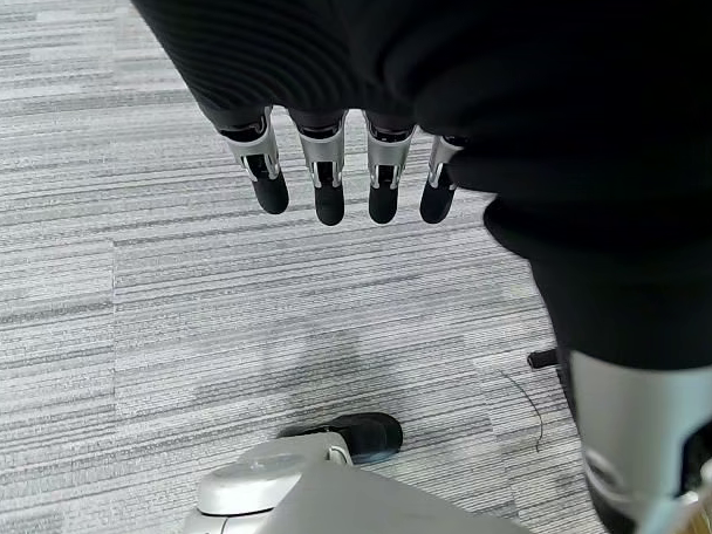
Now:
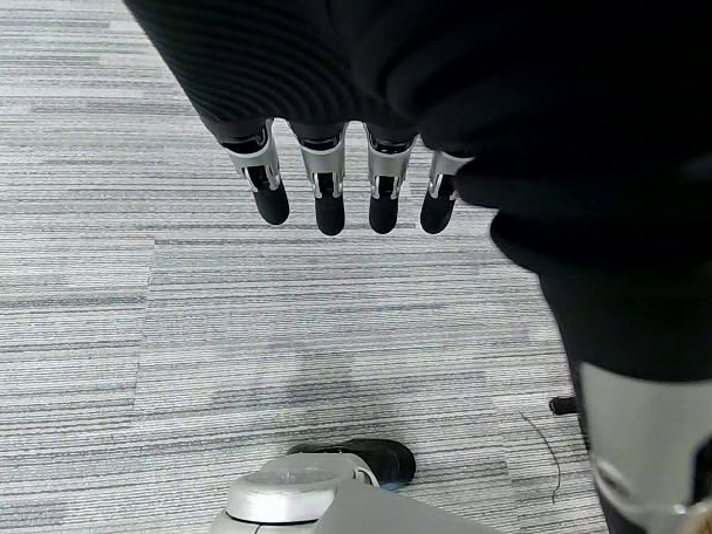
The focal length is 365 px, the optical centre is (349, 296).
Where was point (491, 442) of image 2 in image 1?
[474, 401]
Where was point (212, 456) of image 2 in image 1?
[201, 450]
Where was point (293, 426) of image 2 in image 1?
[279, 411]
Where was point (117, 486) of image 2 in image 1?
[110, 490]
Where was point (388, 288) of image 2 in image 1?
[360, 265]
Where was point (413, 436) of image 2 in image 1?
[399, 405]
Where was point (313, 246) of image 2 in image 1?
[280, 230]
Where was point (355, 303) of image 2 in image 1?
[329, 284]
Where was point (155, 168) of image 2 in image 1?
[103, 165]
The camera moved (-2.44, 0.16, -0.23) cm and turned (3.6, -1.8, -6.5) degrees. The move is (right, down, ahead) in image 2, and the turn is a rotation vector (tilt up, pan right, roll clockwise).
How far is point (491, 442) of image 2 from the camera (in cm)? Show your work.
In image 1: (474, 401)
Lens distortion: small
With the camera's turn undone = (474, 401) rotated by (-3.6, 1.8, 6.5) degrees = (475, 442)
Shift in x = 475 - 491 = -16 px
Pixels from centre = 475 - 349 = 126 px
Depth = (focal length * move right - pixels from centre * move ahead) / shift = (365 * (-2.44) - 126 * (-0.23)) / (-16) = (-890.6 - (-28.98)) / (-16) = -861.62 / (-16) = 53.9 cm
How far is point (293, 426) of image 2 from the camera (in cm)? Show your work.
In image 1: (279, 411)
Lens distortion: small
With the camera's turn undone = (279, 411) rotated by (-3.6, 1.8, 6.5) degrees = (275, 428)
Shift in x = 275 - 293 = -18 px
Pixels from centre = 275 - 349 = -74 px
Depth = (focal length * move right - pixels from centre * move ahead) / shift = (365 * (-2.44) - (-74) * (-0.23)) / (-18) = (-890.6 - 17.02) / (-18) = -907.62 / (-18) = 50.4 cm
